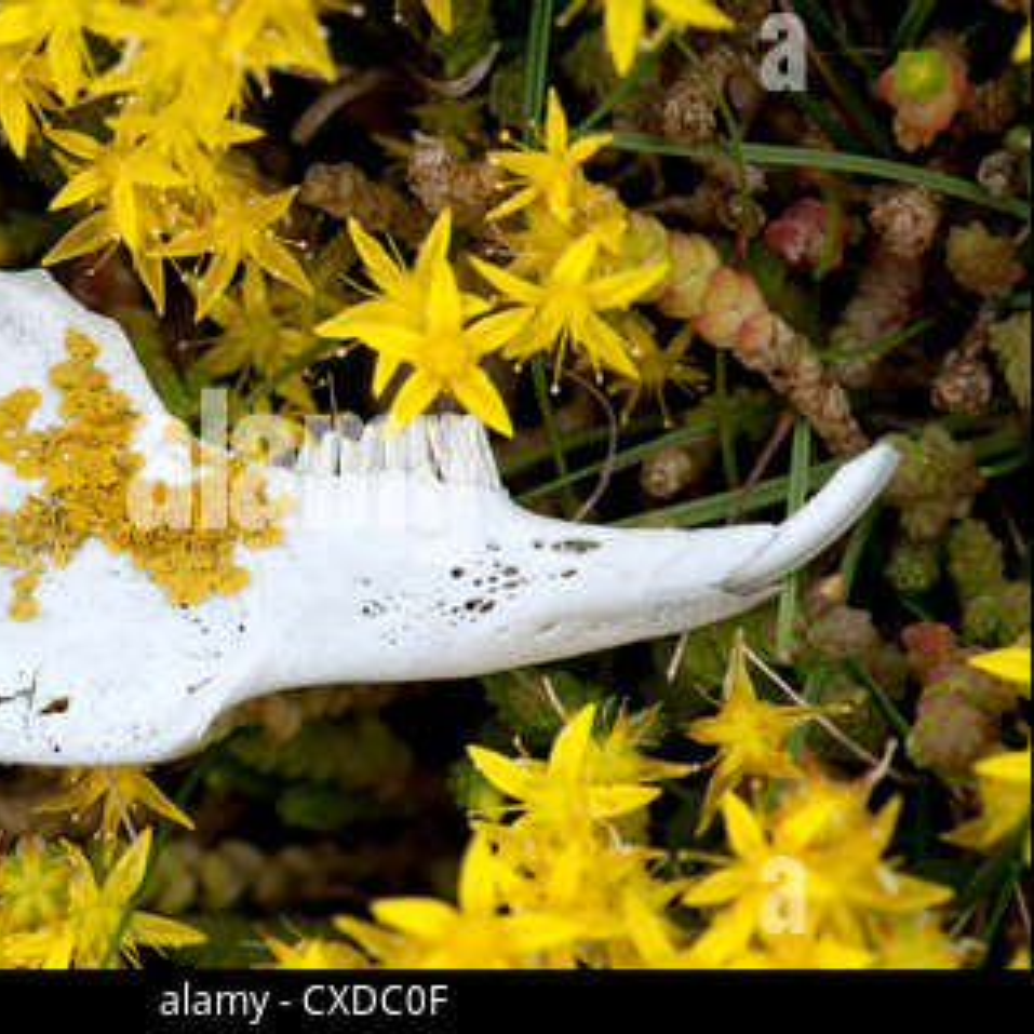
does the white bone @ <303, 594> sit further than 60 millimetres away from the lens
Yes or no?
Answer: Yes.
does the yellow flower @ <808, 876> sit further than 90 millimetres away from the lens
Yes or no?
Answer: Yes.
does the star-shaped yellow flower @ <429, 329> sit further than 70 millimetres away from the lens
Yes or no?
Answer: Yes.
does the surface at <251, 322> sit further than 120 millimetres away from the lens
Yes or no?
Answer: Yes.
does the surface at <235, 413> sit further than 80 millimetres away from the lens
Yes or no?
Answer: Yes.
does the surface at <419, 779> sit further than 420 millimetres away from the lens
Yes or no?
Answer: No.
